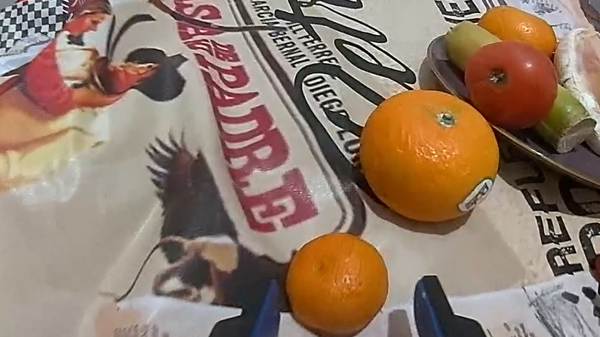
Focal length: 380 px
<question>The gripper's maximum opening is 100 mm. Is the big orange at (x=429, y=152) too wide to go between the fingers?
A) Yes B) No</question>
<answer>B</answer>
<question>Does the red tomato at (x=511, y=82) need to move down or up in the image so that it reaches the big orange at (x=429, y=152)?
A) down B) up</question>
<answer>A</answer>
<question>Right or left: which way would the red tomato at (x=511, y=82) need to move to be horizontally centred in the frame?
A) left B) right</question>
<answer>A</answer>
